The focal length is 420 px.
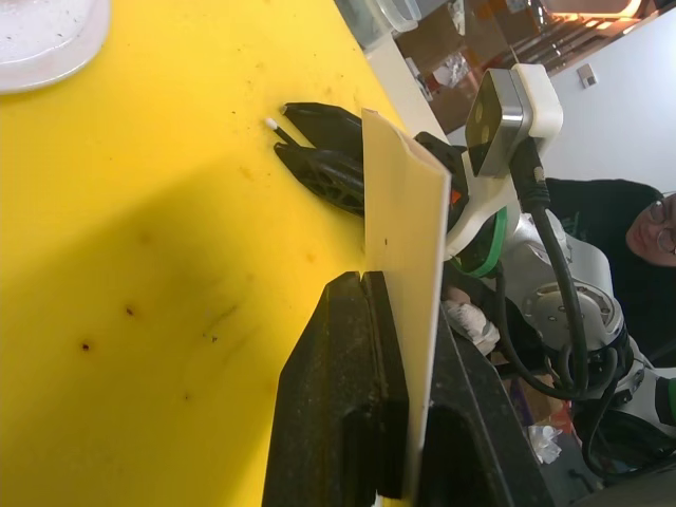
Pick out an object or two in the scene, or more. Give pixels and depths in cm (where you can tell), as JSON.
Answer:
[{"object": "person", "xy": [623, 243], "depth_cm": 94.8}, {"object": "matchbox", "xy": [407, 265]}]

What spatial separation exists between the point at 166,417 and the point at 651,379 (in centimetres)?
30.3

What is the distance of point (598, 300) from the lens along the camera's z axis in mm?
260

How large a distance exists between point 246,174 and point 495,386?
145 millimetres

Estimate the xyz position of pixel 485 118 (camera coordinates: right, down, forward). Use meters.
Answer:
(0.067, -0.062, 0.191)

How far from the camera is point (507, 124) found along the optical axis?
0.569ft

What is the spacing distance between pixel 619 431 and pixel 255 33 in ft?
1.13

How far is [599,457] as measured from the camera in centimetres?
30.1

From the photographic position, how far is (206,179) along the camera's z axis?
161mm

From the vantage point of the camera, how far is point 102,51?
143 millimetres

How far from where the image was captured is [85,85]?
13.3 cm

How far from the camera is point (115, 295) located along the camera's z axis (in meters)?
0.11

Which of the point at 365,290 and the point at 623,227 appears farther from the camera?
the point at 623,227

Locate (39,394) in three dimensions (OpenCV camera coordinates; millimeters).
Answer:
(-66, 31, 91)

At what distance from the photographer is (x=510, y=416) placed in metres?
0.06

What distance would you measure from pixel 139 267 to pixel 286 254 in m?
0.07

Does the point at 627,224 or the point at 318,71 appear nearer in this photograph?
the point at 318,71

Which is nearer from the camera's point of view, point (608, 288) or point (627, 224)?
point (608, 288)
